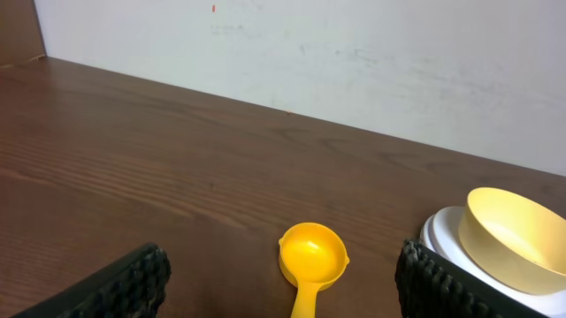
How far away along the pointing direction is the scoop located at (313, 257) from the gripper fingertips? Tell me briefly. 148 mm from the fingertips.
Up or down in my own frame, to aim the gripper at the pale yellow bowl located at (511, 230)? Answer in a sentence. Move down.
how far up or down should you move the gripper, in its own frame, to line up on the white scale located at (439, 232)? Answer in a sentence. The gripper should go 147 mm down.
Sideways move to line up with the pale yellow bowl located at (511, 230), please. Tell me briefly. Estimate: 263 mm right.
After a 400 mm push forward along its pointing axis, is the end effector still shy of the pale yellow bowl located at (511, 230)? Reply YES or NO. NO
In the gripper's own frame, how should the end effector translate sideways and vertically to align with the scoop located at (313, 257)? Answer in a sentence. Move 30 mm right and 147 mm down.
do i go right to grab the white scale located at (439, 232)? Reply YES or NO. YES
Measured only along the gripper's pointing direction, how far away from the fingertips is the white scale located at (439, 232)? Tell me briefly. Something like 186 mm.
